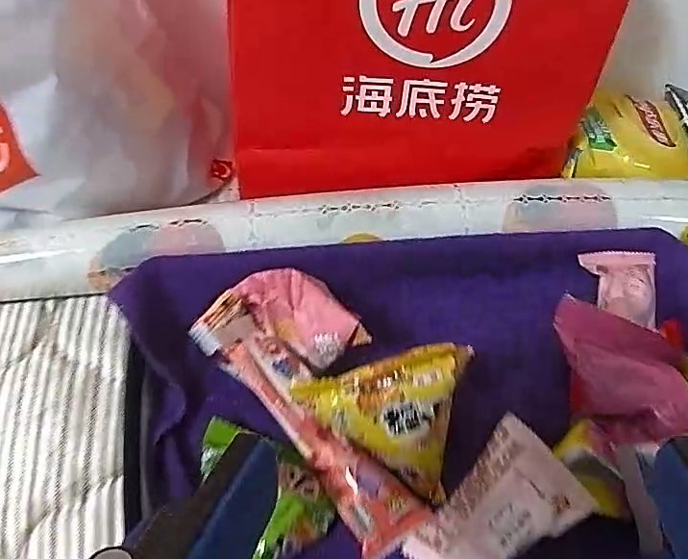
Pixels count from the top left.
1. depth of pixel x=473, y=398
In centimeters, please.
Approximately 29.7 centimeters.
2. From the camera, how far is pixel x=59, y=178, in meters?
Somewhere near 0.307 meters.
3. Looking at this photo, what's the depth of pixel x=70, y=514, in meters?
It's 0.250 meters away.
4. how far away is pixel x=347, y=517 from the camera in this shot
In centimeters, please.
23.9 centimeters from the camera.
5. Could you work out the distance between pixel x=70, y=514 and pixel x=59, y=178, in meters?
I'd say 0.177 meters.
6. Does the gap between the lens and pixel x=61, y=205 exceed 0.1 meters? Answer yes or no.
Yes.
